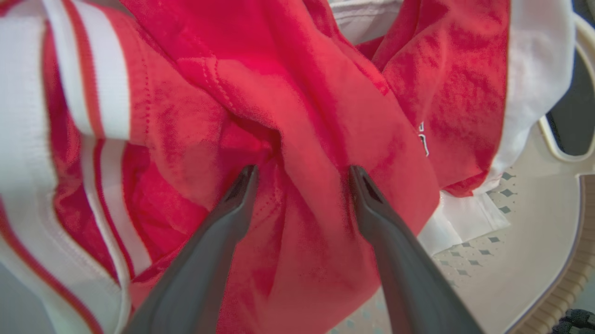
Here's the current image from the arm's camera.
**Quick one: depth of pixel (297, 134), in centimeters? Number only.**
9.3

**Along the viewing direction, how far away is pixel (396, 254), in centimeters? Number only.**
6.6

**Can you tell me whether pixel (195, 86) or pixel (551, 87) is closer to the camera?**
pixel (195, 86)

